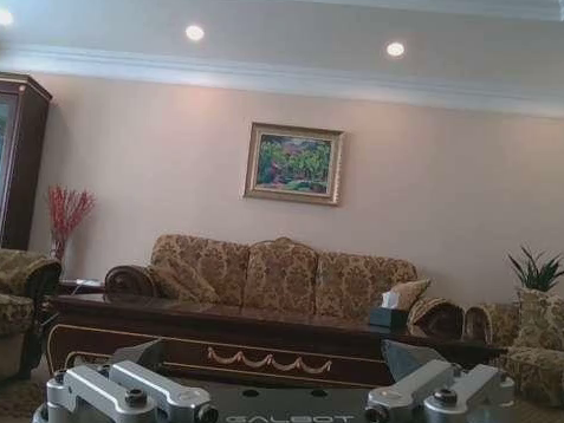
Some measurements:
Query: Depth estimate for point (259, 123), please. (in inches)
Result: 156.9 in
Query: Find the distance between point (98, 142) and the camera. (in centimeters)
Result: 393.4 cm
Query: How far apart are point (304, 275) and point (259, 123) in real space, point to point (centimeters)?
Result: 137.0 cm
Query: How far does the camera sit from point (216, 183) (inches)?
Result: 153.8 in
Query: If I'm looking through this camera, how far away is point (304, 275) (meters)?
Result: 3.514 m
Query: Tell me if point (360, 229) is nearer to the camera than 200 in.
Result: Yes
